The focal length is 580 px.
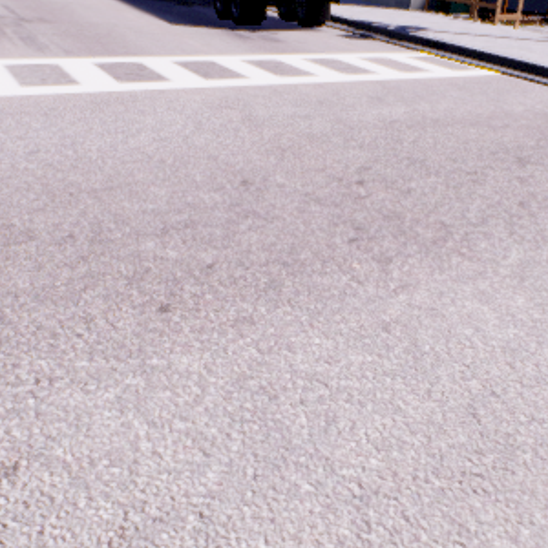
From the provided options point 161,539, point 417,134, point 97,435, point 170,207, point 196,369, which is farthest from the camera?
point 417,134

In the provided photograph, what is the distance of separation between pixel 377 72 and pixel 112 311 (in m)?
10.0

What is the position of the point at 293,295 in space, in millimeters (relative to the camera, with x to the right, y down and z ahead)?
(157, 171, 4214)

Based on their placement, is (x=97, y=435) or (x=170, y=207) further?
(x=170, y=207)

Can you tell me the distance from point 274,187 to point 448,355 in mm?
3210

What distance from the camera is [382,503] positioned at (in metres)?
2.47

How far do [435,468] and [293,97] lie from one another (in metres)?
8.26

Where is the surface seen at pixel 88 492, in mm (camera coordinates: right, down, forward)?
(-803, 978, 2638)

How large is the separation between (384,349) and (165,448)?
145 cm

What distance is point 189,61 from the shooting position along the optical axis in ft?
41.3

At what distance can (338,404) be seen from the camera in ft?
10.2

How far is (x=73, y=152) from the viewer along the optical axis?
7103 millimetres

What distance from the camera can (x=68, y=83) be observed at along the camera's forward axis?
10.3 meters

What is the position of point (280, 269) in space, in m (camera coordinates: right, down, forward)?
(0.08, -0.01, 4.57)

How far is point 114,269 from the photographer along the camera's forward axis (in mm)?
4580

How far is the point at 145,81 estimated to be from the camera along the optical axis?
10683 mm

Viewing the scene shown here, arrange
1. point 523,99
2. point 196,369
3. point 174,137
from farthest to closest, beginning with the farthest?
point 523,99 → point 174,137 → point 196,369

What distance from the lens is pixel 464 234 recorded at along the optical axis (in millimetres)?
5183

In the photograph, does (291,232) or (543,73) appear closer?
(291,232)

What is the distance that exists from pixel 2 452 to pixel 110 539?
81cm

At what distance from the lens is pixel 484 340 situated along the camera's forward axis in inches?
143

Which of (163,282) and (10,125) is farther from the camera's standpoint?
(10,125)

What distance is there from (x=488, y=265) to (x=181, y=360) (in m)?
2.60
